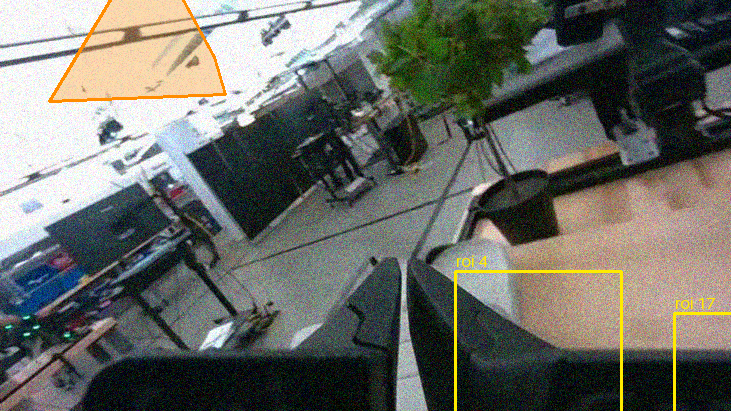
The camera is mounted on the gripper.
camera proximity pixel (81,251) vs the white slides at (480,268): the white slides at (480,268)
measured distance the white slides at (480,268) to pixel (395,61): 0.32 m
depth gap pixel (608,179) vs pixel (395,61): 0.14 m
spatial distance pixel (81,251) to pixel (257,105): 3.00 m
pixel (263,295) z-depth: 3.60 m
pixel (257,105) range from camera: 4.90 m
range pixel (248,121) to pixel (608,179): 4.76 m
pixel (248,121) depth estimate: 4.83 m
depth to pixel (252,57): 4.78 m
